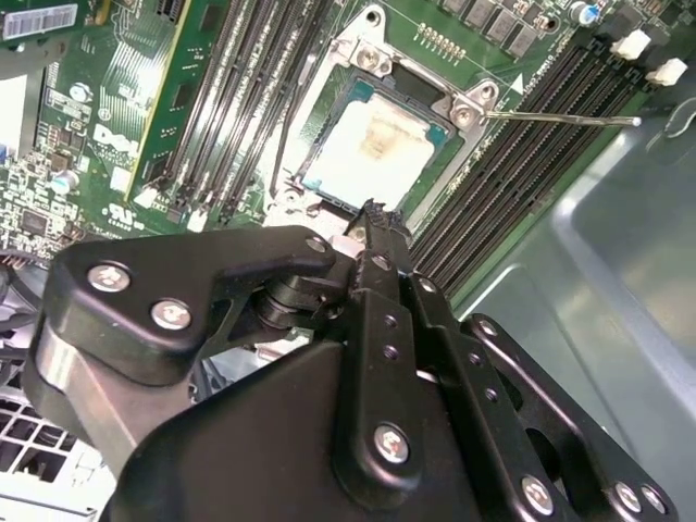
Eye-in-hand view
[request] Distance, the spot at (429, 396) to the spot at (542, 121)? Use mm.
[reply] 146 mm
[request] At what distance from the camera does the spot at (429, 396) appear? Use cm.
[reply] 8.7 cm
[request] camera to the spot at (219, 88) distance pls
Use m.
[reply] 0.176 m
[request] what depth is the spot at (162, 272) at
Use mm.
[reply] 77 mm
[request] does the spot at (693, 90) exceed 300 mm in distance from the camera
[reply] Nope
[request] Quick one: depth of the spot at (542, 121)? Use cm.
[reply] 18.4 cm
